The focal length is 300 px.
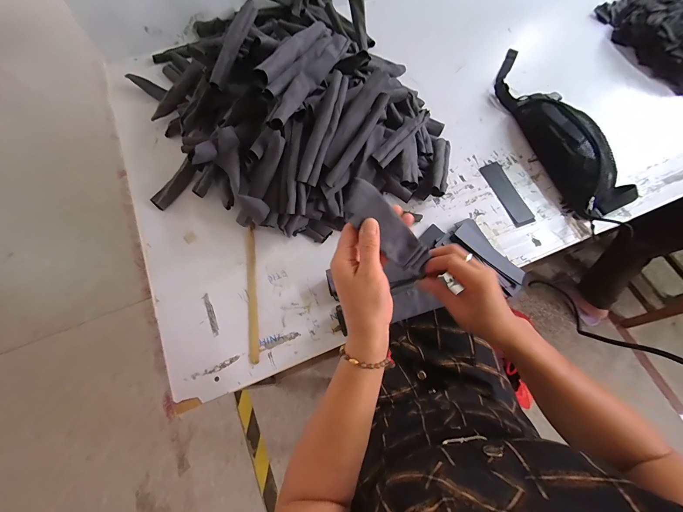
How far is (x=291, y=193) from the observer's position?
0.525m

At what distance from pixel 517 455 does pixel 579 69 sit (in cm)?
110.8

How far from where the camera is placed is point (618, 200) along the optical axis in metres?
0.645

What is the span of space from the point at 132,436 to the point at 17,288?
0.873 meters

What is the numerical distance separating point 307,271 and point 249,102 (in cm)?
37.0

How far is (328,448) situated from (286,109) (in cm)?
46.8

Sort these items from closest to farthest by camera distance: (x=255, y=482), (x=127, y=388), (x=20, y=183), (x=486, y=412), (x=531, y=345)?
(x=531, y=345), (x=486, y=412), (x=255, y=482), (x=127, y=388), (x=20, y=183)

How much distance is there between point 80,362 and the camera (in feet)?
4.044

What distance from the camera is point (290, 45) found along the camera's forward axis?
511 millimetres

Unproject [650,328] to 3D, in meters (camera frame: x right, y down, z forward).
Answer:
(1.475, 0.347, 1.447)

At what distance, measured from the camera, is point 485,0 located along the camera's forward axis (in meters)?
0.882

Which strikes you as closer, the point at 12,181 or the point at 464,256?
the point at 464,256

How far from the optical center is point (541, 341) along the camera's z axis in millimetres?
372

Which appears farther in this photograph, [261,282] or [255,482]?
[255,482]

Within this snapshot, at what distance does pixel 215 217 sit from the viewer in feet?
2.018

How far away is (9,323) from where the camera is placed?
129.5 centimetres

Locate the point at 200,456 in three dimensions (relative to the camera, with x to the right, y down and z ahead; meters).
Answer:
(-0.522, 0.743, 1.121)

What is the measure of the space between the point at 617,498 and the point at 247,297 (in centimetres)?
51.8

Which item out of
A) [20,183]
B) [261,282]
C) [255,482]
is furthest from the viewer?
[20,183]

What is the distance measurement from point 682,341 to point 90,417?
262.6cm

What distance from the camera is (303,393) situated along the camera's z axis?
47.07 inches

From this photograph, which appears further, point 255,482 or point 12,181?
point 12,181

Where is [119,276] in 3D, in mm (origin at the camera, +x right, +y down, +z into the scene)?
(-958, 87, 1304)
